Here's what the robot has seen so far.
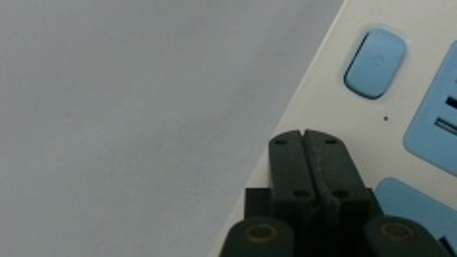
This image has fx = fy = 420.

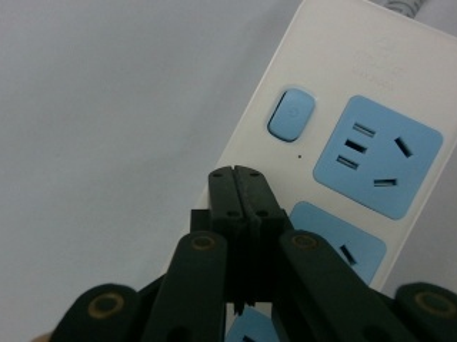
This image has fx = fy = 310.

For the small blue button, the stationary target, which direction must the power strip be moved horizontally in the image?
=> Left
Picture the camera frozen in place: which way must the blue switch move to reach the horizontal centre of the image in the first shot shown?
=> Left
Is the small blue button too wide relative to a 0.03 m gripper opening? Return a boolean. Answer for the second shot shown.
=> False
